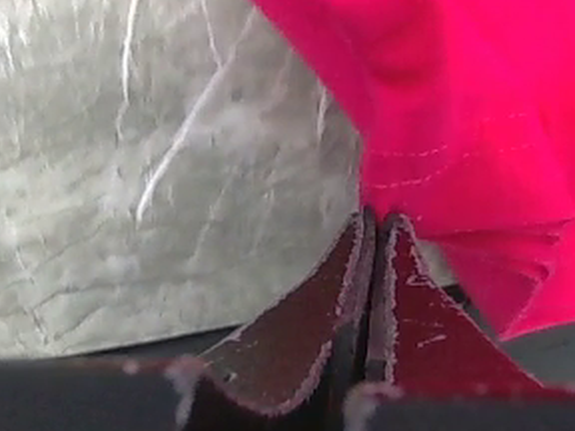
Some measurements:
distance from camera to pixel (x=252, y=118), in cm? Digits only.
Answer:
17.4
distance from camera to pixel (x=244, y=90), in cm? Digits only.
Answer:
17.1
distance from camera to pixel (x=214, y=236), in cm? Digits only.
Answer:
18.1
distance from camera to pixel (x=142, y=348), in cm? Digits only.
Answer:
18.6
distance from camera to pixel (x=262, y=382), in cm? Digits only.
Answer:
7.5
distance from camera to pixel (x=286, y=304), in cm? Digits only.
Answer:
10.1
